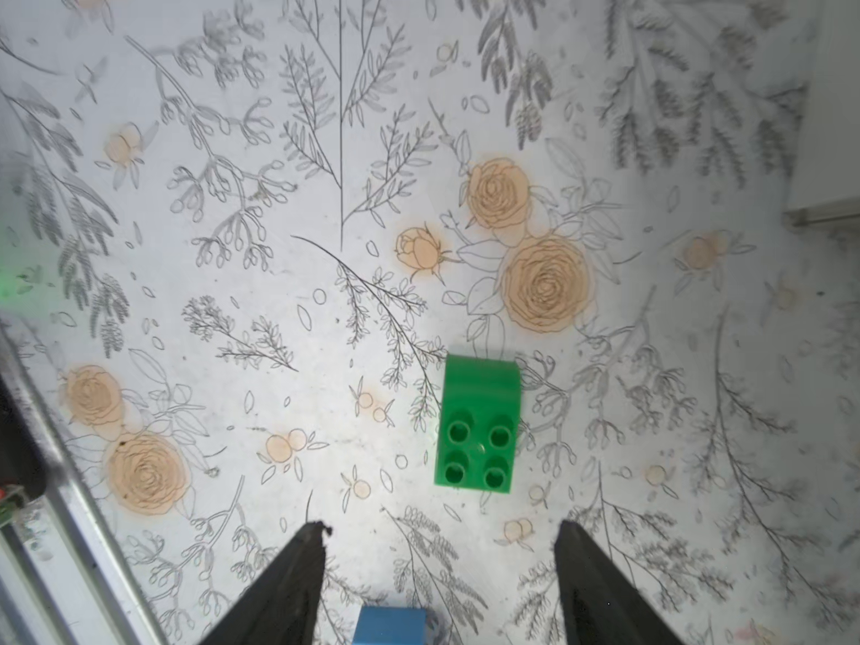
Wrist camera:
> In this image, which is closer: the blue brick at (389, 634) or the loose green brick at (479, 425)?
loose green brick
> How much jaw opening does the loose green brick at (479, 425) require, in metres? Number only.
0.031
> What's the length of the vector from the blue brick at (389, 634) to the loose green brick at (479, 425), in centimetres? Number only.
10.4
